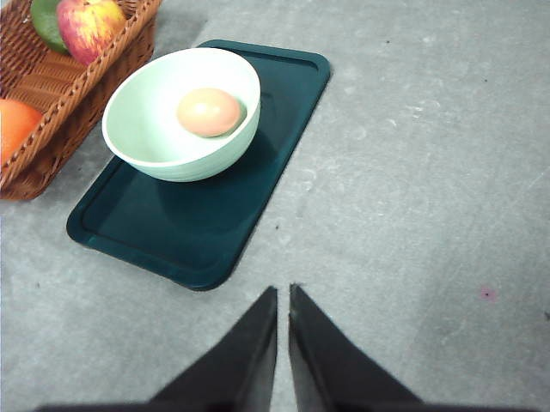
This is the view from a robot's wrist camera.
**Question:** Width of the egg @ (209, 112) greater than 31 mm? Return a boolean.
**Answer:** true

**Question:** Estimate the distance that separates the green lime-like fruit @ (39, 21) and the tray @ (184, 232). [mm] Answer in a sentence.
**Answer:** The straight-line distance between the green lime-like fruit @ (39, 21) and the tray @ (184, 232) is 311 mm.

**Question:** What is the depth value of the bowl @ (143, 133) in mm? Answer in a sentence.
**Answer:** The bowl @ (143, 133) appears at a camera distance of 349 mm.

